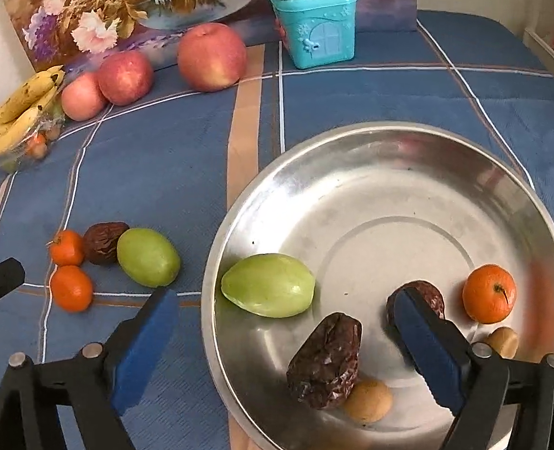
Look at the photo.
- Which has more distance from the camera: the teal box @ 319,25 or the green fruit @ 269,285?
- The teal box is further away.
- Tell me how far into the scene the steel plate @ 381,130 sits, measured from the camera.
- Looks like 187 mm.
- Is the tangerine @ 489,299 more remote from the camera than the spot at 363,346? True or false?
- false
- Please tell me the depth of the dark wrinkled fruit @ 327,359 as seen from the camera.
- About 135 mm from the camera.
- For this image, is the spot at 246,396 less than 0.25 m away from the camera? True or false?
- true
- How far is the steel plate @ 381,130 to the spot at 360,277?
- Approximately 101 mm.
